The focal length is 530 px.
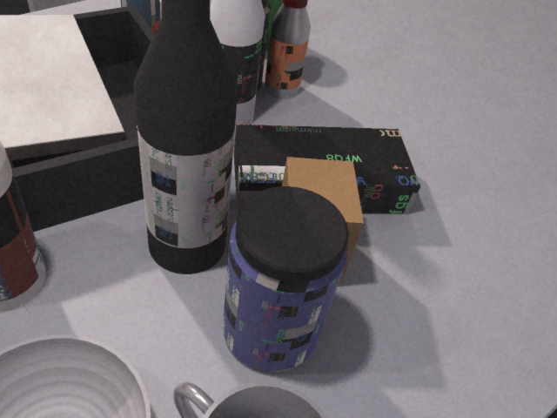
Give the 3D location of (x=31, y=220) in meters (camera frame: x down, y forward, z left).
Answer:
(0.011, 0.495, 0.236)

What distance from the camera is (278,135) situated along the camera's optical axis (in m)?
0.580

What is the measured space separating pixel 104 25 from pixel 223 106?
0.379 metres

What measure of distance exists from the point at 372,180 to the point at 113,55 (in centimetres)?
39.1

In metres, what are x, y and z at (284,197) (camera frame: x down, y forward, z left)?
(-0.008, 0.379, -0.004)

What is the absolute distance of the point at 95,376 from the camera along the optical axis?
0.400 m

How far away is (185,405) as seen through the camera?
37.0 cm

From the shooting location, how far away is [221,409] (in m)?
0.335

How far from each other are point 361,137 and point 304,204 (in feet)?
0.798

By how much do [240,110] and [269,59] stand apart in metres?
0.094

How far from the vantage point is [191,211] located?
16.96 inches

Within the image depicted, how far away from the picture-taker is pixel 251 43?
56.5 centimetres

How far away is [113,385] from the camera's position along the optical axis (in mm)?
395

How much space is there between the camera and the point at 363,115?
0.699 meters

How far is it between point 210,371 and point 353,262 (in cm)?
18.2

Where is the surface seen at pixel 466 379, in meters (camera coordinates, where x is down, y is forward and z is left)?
(0.146, 0.460, -0.161)

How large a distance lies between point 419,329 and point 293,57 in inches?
14.19

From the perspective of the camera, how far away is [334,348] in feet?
1.519
